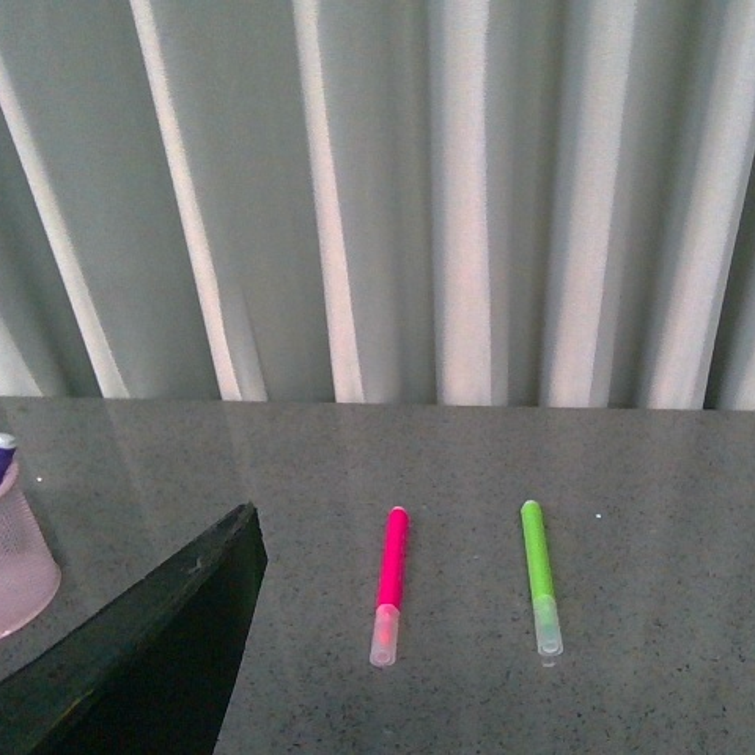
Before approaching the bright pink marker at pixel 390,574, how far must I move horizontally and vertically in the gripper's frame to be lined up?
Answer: It's 2.2 inches to the left and 10.5 inches down in the gripper's frame.
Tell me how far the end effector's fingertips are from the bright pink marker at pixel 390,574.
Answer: 14.2 inches from the fingertips.
